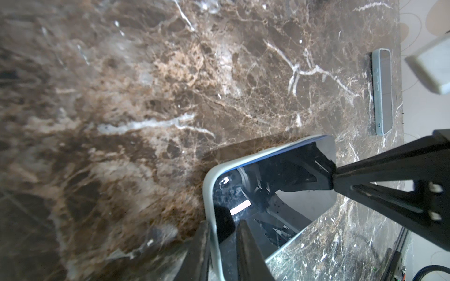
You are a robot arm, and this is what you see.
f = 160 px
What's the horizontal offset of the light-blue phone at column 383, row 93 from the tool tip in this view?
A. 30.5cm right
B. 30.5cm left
A

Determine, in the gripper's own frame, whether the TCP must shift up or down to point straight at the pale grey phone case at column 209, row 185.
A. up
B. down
A

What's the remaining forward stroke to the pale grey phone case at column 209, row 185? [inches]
0.4in

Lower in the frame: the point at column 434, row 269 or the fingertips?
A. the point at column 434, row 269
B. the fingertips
A

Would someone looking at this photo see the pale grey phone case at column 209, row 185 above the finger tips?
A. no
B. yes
B

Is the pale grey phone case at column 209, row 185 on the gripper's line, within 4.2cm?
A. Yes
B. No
A

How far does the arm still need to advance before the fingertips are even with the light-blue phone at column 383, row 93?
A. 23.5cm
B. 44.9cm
A

